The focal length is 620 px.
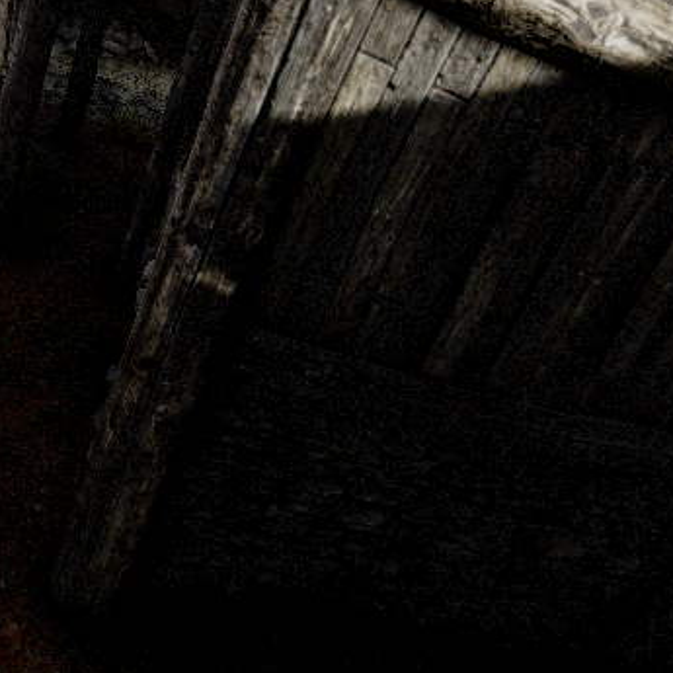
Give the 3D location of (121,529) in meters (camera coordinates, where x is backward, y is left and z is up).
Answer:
(-4.26, 1.56, -1.38)

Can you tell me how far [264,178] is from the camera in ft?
11.1

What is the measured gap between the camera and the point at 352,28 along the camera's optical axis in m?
3.42

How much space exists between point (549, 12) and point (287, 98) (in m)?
1.43

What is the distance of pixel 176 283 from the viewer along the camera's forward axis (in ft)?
11.6

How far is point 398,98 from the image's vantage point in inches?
142

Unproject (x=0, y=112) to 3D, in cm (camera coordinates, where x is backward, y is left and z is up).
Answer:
(-736, 421, 278)

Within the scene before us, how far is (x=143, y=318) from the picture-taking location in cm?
369

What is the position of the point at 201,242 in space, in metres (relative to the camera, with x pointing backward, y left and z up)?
(-3.44, 0.78, 0.52)

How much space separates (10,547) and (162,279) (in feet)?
9.87

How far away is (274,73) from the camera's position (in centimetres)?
315

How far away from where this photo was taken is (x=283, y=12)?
3079 millimetres

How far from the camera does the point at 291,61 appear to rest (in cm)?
315

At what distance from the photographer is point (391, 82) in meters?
3.57
